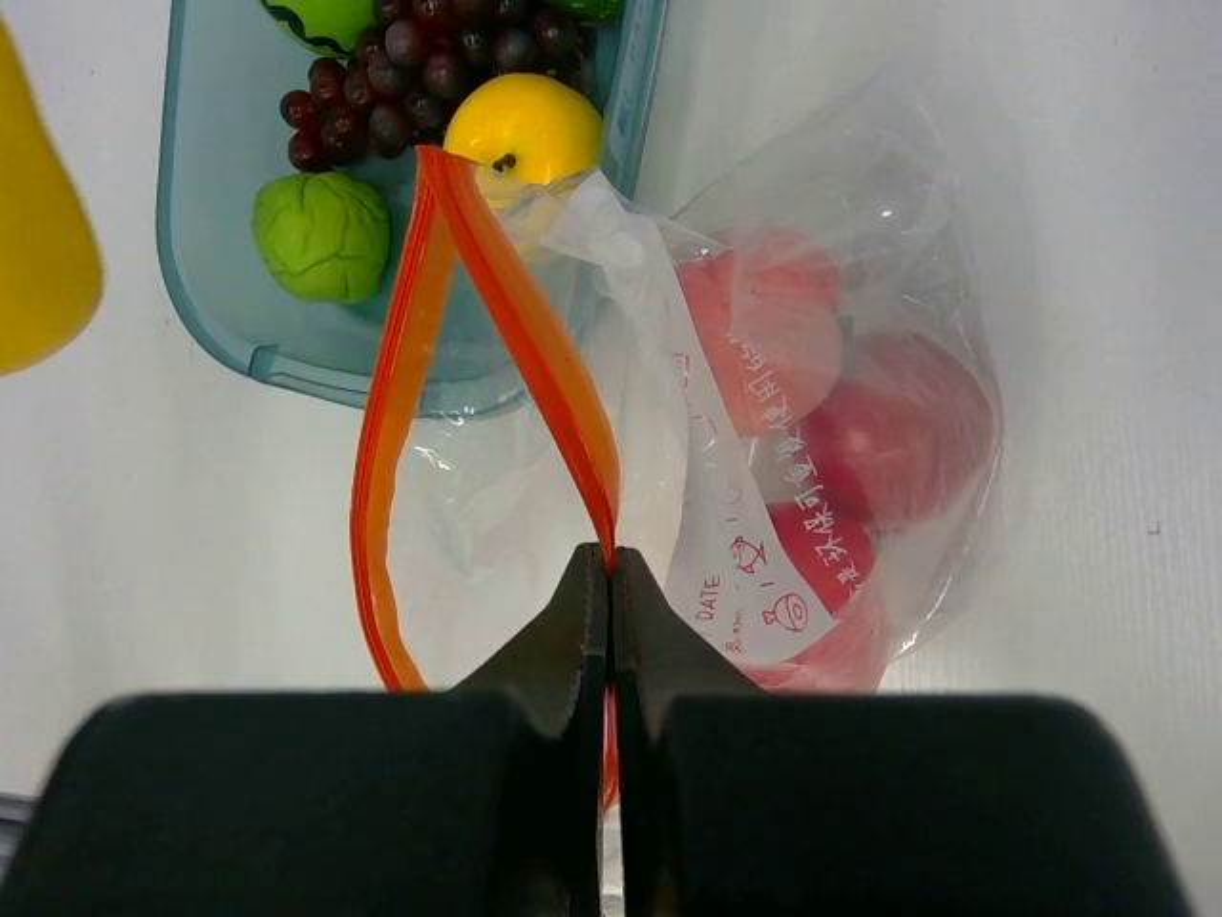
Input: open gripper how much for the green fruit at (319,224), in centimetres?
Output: Just about 6.6 cm.
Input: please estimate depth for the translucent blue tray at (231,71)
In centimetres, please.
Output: The translucent blue tray at (231,71) sits about 38.3 cm away.
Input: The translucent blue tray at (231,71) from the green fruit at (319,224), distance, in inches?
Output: Roughly 3.9 in in a straight line.
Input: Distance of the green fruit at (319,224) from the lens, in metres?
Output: Roughly 0.370 m.
